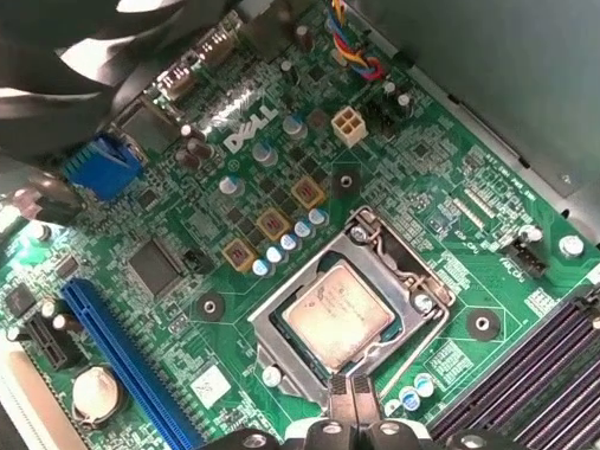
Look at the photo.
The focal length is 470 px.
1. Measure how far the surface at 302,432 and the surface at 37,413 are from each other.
That's roughly 0.126 m.
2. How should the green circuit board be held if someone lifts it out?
By its edges, after grounding yourself
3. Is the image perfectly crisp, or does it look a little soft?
It looks a little soft, with fine details and small print hard to read.
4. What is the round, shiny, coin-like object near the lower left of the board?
It is a coin-cell battery.
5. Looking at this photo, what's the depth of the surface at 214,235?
0.197 m.
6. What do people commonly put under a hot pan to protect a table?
A trivet
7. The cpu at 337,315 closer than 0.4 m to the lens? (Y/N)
Y
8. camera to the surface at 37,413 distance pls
Its depth is about 0.187 m.
